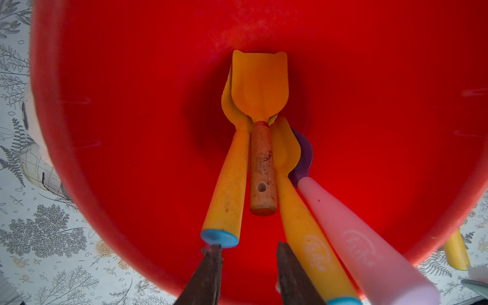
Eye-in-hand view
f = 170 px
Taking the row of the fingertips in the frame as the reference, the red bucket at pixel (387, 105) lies above it.
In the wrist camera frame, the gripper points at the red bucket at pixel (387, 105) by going up.
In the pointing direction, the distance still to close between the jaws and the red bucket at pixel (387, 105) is 67 mm.
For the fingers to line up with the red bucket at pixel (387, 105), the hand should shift 105 mm to the right.
